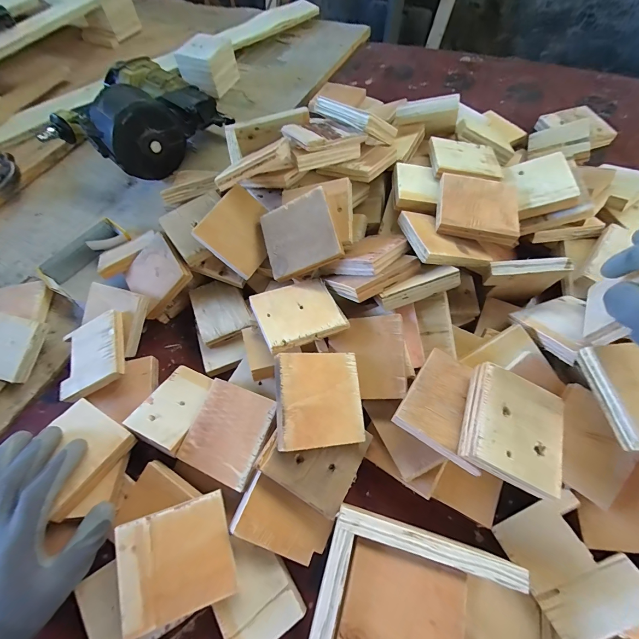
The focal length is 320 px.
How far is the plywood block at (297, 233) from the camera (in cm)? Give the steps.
Opposite edges: (288, 202), (311, 271)
Physical size ≈ 9.0 cm
Apparent size = √((311 − 288)² + (271 − 202)²) = 73 px
Depth = focal length × physical size / apparent size = 320 × 9.0 / 73 = 39.5 cm
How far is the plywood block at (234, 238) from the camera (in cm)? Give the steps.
Opposite edges: (209, 211), (264, 260)
Physical size ≈ 9.6 cm
Apparent size = √((264 − 209)² + (260 − 211)²) = 74 px
Depth = focal length × physical size / apparent size = 320 × 9.6 / 74 = 41.5 cm
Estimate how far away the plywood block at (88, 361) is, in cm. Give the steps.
Opposite edges: (120, 312), (61, 401)
Physical size ≈ 13.4 cm
Apparent size = √((120 − 61)² + (401 − 312)²) = 107 px
Depth = focal length × physical size / apparent size = 320 × 13.4 / 107 = 40.1 cm
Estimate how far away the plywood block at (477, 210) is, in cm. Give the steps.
Opposite edges: (437, 205), (519, 218)
Physical size ≈ 10.2 cm
Apparent size = √((519 − 437)² + (218 − 205)²) = 83 px
Depth = focal length × physical size / apparent size = 320 × 10.2 / 83 = 39.3 cm
